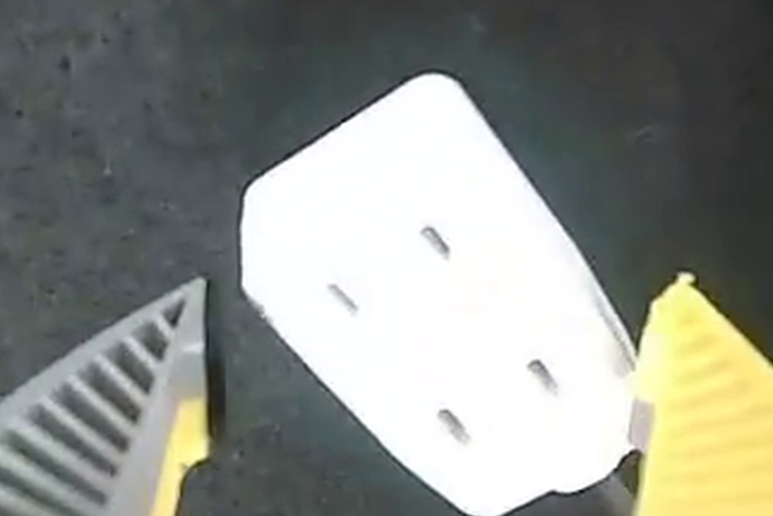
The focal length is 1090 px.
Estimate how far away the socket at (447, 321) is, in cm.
11.8
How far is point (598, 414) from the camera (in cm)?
11.6
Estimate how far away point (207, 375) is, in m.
0.129
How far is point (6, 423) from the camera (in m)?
0.102
